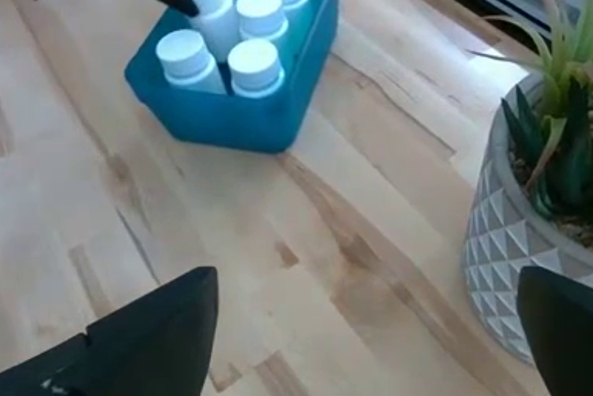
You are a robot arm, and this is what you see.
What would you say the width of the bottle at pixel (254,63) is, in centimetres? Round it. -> 4 centimetres
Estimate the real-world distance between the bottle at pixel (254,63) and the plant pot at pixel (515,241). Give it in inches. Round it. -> 9 inches
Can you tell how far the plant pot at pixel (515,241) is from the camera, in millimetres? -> 218 millimetres
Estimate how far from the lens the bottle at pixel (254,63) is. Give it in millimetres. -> 348 millimetres
